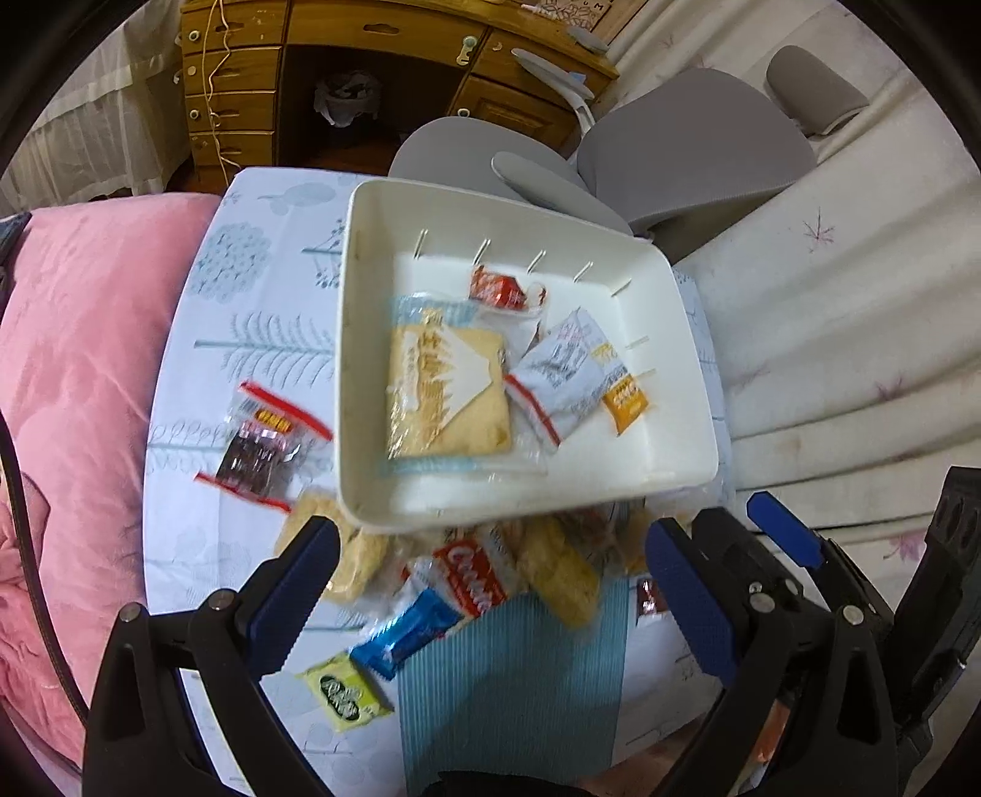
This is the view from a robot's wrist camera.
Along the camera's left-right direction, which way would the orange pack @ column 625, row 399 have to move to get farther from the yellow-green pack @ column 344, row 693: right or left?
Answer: Right.
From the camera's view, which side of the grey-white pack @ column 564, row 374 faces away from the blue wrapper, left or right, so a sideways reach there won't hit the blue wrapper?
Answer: Right.
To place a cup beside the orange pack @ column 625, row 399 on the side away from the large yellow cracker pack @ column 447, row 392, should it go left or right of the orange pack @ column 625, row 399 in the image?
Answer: Right.
